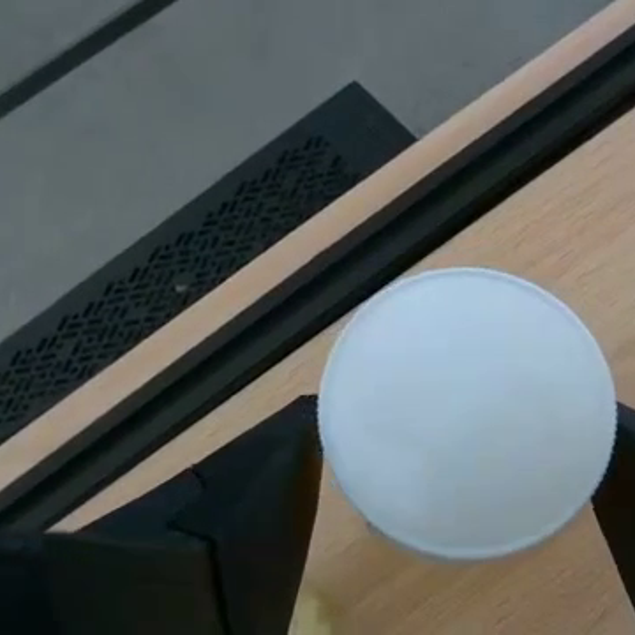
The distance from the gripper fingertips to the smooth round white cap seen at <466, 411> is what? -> 2.8 centimeters
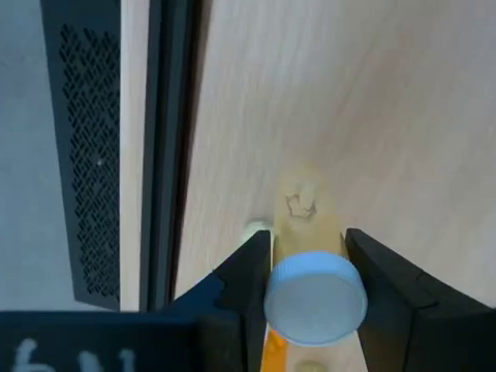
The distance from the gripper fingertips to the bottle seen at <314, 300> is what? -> 3.3 centimeters
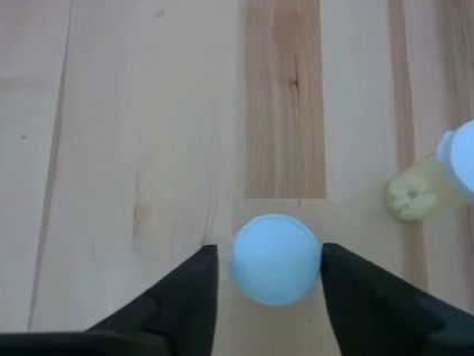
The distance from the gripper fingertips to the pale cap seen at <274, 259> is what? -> 0.5 centimeters
